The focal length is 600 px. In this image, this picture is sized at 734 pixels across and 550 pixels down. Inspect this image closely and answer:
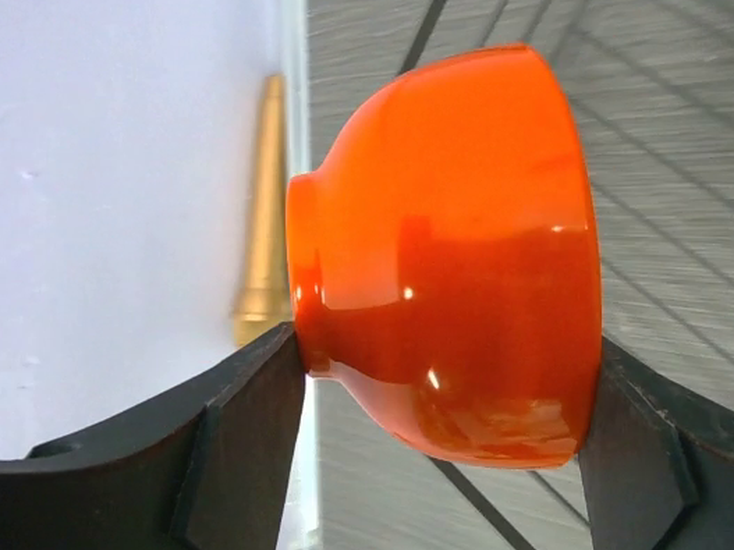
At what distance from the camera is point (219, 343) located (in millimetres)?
515

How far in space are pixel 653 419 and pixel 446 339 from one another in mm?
39

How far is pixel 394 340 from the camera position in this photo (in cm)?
11.3

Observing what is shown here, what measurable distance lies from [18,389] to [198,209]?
0.170 metres

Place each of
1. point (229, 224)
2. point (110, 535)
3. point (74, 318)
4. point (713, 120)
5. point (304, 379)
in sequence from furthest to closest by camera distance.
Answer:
point (229, 224), point (74, 318), point (713, 120), point (304, 379), point (110, 535)

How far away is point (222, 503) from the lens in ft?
0.316

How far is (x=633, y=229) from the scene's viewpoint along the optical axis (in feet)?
1.024

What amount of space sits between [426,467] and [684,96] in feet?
0.957

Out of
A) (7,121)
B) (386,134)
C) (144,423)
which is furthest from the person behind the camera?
(7,121)

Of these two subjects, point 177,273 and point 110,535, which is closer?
point 110,535

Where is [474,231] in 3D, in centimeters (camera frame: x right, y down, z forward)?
(1.9, -0.8, 10.6)

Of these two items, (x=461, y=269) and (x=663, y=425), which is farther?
(x=461, y=269)

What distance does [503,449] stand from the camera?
11.4cm

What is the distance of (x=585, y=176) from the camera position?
10.3cm

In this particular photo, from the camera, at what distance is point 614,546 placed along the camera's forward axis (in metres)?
0.102

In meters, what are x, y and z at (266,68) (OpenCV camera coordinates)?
(-0.082, -0.173, 0.515)

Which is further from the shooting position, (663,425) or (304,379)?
(304,379)

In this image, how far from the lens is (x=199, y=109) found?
18.72 inches

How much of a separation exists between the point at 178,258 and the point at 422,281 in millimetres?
399

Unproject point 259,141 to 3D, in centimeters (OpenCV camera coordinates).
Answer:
(-8.6, -11.0, 50.6)

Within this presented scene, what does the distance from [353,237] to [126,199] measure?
0.363 m

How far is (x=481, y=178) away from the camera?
0.353ft

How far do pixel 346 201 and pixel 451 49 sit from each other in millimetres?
284
